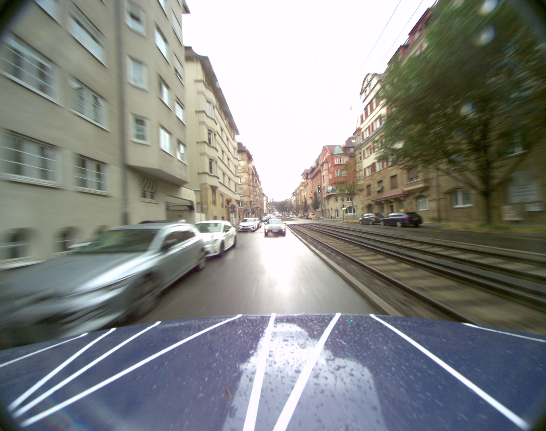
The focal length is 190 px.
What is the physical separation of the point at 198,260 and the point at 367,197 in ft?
111

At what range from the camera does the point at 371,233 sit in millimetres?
14897

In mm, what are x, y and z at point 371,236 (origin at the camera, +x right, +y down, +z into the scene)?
(6941, 1359, 13613)

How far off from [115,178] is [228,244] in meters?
5.60

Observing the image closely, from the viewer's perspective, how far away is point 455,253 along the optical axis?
7328 millimetres

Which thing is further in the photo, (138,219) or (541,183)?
(541,183)

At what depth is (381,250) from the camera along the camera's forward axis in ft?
27.2

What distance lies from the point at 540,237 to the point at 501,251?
3.98 m

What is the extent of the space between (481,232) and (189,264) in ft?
50.7

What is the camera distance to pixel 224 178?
1080 inches

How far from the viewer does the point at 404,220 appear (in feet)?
57.7

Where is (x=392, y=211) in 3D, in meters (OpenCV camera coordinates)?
(16.77, -0.82, 27.04)

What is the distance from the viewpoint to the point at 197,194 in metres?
19.5

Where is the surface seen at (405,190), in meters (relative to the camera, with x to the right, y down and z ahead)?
(15.71, -3.18, 22.96)

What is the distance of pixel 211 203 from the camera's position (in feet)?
66.5

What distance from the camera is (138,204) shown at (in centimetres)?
951

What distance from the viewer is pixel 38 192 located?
5521 millimetres

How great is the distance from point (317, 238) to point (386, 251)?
21.7 feet

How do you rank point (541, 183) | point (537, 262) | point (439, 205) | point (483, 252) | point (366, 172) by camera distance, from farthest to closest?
point (366, 172) > point (439, 205) > point (541, 183) > point (483, 252) > point (537, 262)

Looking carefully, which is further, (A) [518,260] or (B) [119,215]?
(B) [119,215]

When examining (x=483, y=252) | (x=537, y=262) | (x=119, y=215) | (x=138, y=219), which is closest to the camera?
(x=537, y=262)

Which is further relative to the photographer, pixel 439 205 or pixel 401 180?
pixel 401 180

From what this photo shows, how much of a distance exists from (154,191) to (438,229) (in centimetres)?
2051
